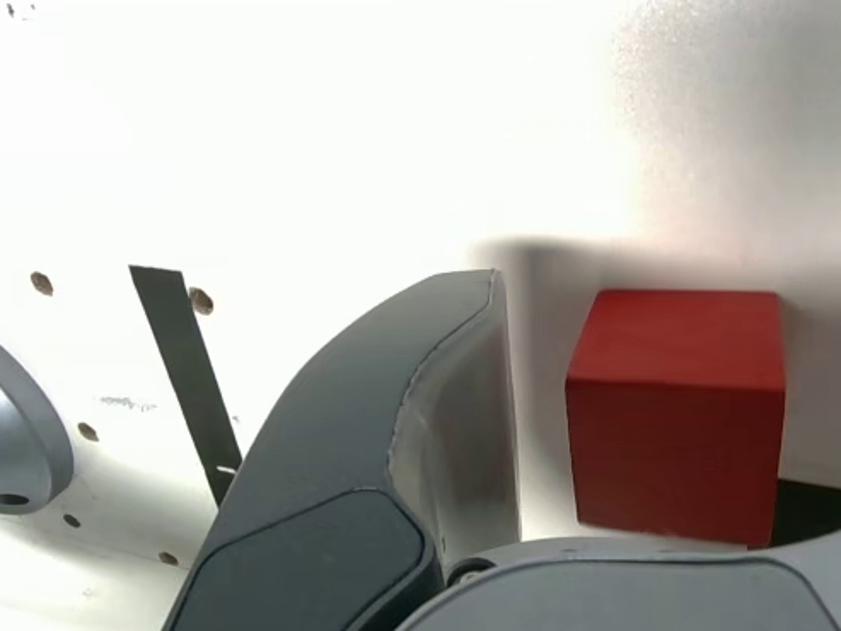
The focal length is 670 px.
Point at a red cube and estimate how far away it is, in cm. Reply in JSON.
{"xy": [678, 379], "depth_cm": 12.3}
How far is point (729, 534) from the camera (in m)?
0.131
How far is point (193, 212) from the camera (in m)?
0.187
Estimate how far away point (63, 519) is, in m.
0.302
